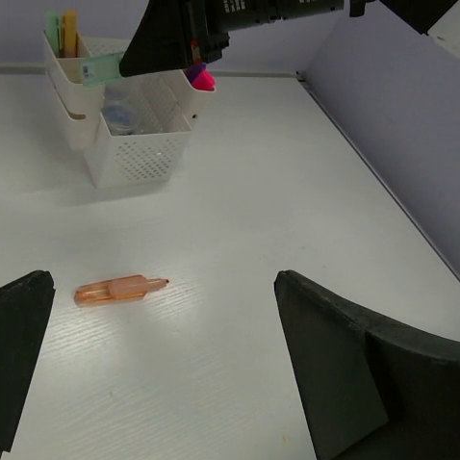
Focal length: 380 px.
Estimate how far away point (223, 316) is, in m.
0.48
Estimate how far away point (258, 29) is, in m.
0.78
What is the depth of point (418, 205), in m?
0.79
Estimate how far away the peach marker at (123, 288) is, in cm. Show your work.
True span: about 11.6 cm
Endpoints: (74, 297), (168, 281)
Span in pixels = sqrt((168 - 74)^2 + (297 - 281)^2) = 95 px
Distance from the camera = focal length * true span / span in pixels = 380 * 11.6 / 95 = 46.4 cm
